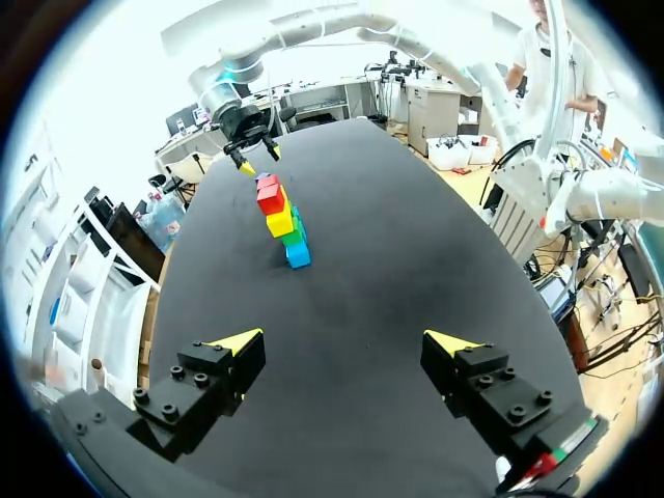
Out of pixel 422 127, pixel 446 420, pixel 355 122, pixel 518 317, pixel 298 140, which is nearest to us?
pixel 446 420

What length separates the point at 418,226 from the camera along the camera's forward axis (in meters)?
0.371

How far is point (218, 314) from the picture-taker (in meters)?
0.308

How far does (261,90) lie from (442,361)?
10.839 feet

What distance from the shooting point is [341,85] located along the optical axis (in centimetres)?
225.1

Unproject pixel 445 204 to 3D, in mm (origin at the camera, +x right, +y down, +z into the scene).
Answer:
(209, -99, 400)

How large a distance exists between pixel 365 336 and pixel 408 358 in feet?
0.203

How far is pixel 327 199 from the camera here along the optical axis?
45.3cm

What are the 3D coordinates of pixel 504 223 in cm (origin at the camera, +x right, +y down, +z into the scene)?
(54.4, -10.1, 57.9)

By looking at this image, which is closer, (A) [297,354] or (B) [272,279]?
(A) [297,354]

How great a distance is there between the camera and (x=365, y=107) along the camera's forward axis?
8.309 ft

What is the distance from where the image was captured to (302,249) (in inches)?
12.99

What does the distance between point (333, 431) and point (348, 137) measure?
2.519 feet

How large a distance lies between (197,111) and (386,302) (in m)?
3.023

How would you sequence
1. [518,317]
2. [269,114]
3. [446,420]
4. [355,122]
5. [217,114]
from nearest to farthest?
1. [446,420]
2. [518,317]
3. [217,114]
4. [355,122]
5. [269,114]

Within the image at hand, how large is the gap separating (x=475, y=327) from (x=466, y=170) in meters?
2.082

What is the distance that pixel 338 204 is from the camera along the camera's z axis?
436 millimetres

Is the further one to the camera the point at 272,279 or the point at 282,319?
the point at 272,279

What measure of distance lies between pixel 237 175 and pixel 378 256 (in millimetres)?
545

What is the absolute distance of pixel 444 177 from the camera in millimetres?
1760

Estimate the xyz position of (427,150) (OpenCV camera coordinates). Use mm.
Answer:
(862, -1035, 1903)

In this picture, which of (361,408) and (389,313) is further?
(389,313)

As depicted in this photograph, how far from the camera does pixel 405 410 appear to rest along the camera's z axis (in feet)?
0.648
